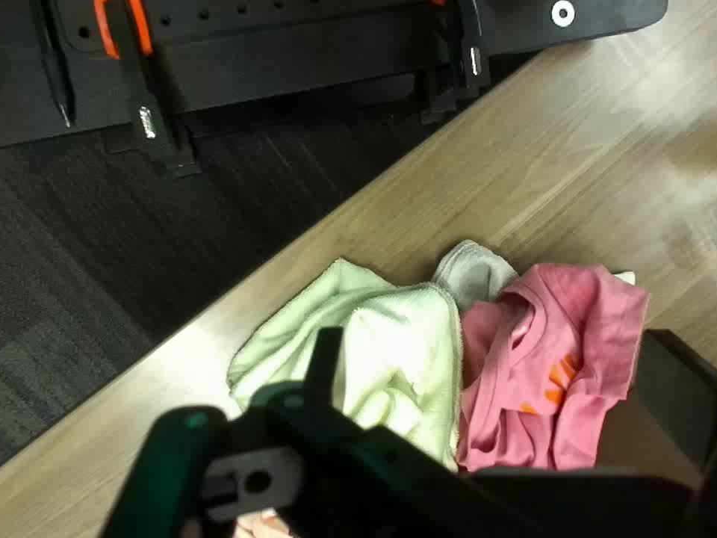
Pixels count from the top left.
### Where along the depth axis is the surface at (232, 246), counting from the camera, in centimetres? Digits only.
116.5

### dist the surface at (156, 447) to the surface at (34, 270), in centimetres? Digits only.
116.8

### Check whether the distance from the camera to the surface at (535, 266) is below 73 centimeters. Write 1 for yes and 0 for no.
1

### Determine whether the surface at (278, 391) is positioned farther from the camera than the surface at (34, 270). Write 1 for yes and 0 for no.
0

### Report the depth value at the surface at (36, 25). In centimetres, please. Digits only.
37.3

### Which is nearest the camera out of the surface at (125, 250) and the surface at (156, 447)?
surface at (156, 447)

